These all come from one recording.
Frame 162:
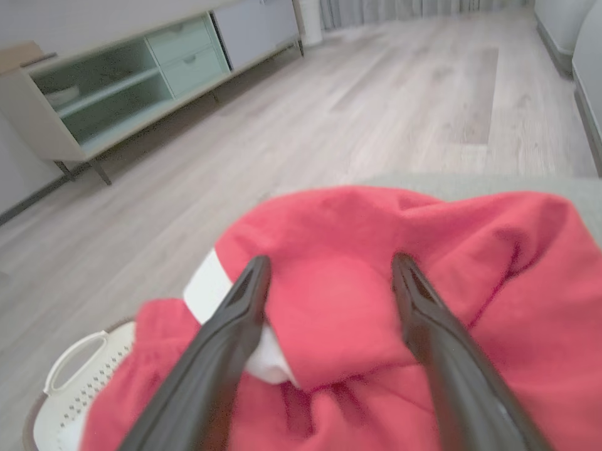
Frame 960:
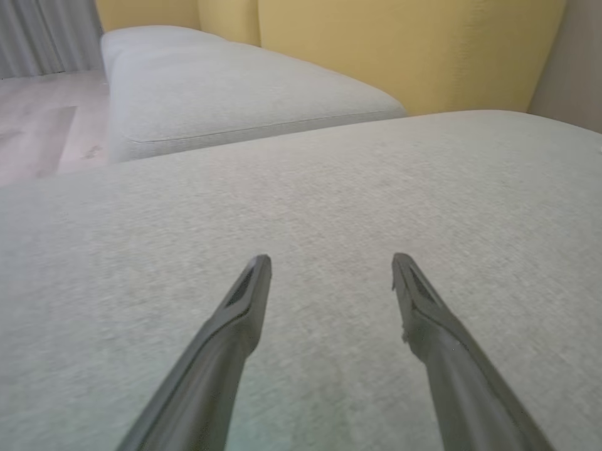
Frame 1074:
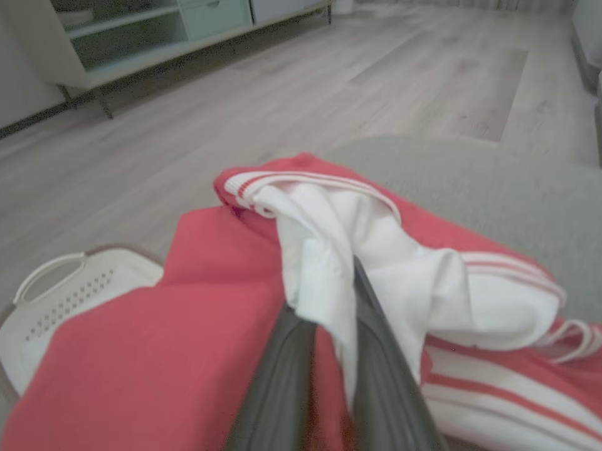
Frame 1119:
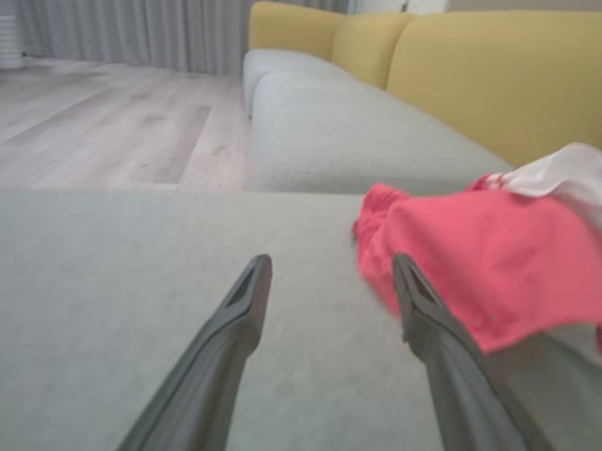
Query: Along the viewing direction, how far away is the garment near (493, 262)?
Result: 15.7 cm
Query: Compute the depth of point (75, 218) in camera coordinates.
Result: 25.6 cm
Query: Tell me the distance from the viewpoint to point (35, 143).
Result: 131.2 cm
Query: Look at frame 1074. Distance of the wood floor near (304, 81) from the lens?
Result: 152.6 cm
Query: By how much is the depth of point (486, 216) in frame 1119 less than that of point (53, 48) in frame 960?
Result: 251.8 cm
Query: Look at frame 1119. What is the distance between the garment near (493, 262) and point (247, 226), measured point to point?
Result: 18.2 cm
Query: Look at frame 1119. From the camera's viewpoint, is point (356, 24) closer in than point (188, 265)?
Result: No
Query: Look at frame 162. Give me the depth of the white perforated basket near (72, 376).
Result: 54.3 cm
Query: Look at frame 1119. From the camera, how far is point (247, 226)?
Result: 26.0 cm
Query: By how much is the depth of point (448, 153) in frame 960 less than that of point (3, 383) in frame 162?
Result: 44.4 cm
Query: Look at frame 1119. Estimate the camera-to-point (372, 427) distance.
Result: 12.9 cm
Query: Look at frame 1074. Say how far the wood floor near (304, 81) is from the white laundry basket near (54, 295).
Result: 135.1 cm
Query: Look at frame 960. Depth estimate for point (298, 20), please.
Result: 106.0 cm
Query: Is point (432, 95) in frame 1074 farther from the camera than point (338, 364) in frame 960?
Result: Yes
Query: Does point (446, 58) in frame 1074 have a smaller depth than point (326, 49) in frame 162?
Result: Yes
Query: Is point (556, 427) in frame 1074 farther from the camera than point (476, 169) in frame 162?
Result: No
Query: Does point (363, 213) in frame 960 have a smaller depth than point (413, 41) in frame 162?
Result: Yes
